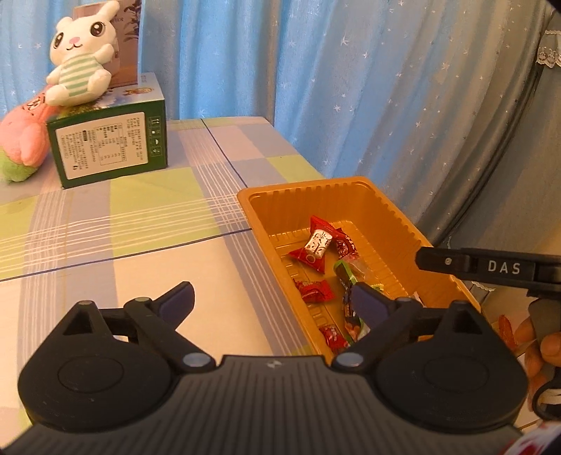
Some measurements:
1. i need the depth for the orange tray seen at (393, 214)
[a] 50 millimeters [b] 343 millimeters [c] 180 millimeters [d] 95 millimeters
b
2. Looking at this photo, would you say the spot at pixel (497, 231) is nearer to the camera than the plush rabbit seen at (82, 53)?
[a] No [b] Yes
a
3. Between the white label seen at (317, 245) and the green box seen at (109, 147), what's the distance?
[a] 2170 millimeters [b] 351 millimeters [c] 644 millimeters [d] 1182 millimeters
b
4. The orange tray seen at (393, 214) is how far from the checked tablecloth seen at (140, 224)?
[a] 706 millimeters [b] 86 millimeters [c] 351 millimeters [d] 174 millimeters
c
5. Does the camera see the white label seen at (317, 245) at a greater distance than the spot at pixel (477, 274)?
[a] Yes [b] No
a
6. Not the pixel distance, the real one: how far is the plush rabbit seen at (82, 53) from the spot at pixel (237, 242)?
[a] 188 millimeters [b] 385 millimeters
b
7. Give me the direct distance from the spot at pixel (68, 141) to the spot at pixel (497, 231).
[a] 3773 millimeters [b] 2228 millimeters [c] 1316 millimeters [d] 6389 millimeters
c
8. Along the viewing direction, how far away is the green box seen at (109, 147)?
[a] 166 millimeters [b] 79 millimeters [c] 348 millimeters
c
